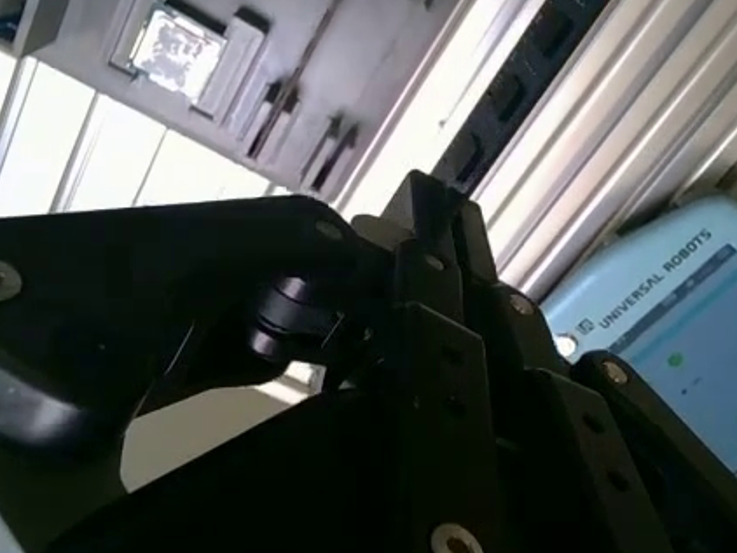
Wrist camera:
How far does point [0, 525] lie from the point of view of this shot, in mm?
64 mm

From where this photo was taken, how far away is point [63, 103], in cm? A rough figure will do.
37 cm

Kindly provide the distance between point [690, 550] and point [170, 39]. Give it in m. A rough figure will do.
0.31 m

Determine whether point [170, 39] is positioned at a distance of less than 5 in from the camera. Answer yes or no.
No

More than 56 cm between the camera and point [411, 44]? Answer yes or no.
No

